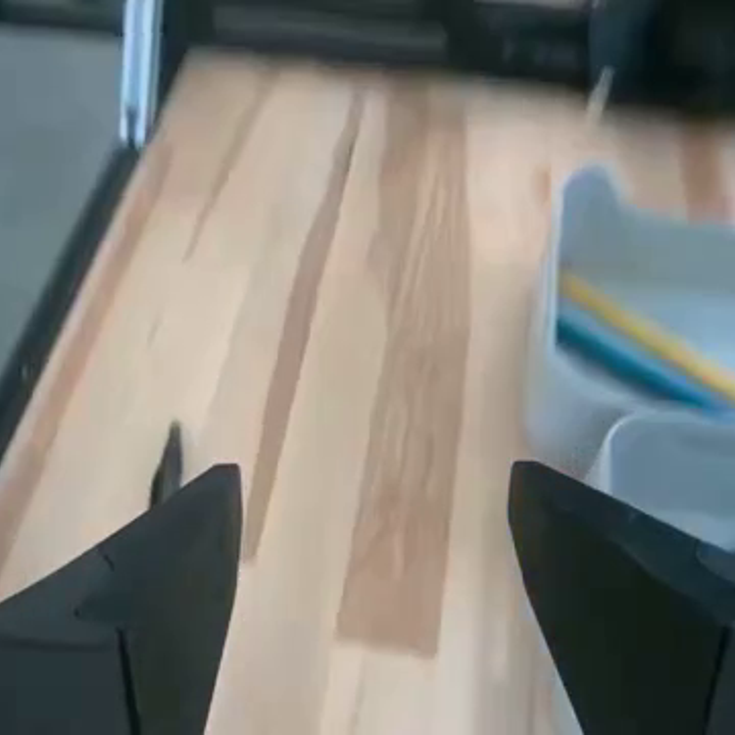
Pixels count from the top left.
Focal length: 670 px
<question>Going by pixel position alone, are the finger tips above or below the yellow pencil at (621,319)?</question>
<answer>below</answer>
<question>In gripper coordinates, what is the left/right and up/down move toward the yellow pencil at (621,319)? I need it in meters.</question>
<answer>0.167 m to the right and 0.049 m down</answer>
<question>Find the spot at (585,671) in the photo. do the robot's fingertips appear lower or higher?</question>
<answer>higher</answer>
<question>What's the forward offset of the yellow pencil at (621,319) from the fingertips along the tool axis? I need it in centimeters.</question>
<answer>27.1 cm</answer>
